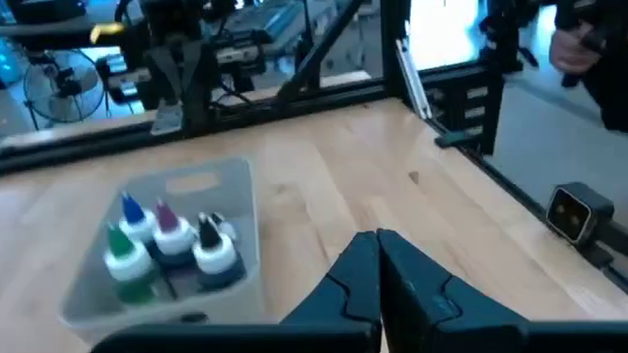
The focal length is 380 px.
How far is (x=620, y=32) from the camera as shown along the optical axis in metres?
0.37

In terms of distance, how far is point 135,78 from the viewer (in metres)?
0.43

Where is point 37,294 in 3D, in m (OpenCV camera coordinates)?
(-0.283, 0.121, 0.404)

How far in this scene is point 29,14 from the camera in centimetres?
99.3

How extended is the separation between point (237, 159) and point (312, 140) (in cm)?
21.7

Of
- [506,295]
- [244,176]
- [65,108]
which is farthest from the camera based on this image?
[65,108]

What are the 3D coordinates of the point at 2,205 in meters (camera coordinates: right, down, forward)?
(-0.442, 0.041, 0.562)

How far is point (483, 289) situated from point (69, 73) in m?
3.49

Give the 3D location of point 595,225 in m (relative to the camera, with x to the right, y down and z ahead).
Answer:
(0.256, 0.044, 0.325)

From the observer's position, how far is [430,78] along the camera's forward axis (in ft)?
2.37

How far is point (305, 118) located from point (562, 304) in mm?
494

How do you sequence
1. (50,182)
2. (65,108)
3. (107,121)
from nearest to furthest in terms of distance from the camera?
(50,182)
(107,121)
(65,108)

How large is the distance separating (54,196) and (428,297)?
0.64 meters

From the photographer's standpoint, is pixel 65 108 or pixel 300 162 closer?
pixel 300 162

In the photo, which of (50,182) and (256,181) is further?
(50,182)

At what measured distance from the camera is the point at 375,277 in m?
0.07

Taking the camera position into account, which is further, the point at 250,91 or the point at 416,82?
the point at 250,91

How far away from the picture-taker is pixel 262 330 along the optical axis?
0.04 m

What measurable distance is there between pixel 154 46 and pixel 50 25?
785 mm

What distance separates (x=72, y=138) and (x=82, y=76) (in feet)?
9.20

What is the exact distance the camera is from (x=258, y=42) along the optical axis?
881mm

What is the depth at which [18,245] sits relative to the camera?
0.48 meters

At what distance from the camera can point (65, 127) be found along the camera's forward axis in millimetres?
758
